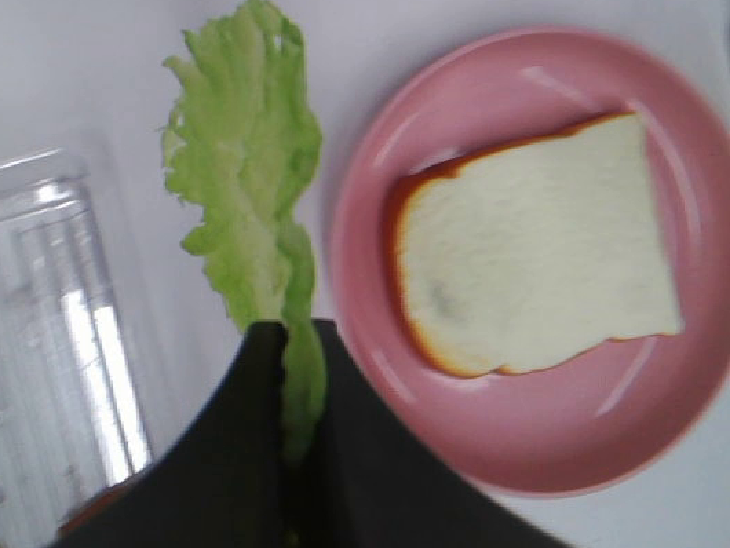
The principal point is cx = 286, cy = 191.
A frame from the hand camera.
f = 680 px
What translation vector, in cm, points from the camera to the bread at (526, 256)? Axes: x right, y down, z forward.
10.7, 2.9, 30.4
